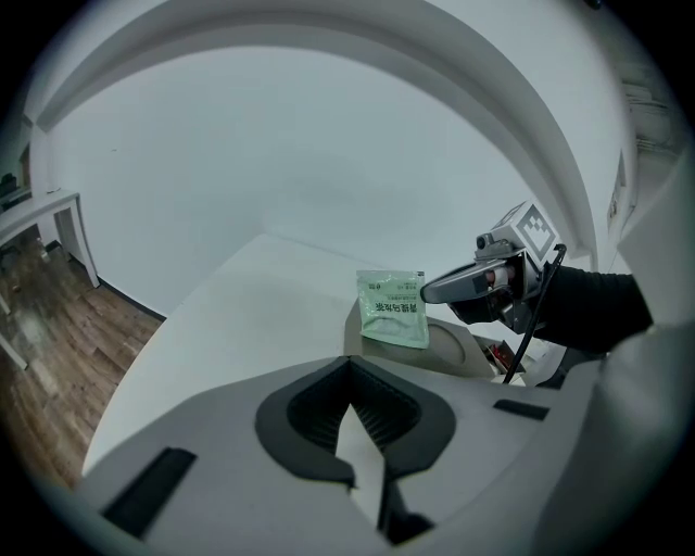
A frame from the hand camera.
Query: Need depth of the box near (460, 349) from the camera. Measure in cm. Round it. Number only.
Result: 23
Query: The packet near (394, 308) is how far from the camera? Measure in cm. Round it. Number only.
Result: 19
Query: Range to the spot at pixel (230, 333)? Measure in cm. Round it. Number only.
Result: 19
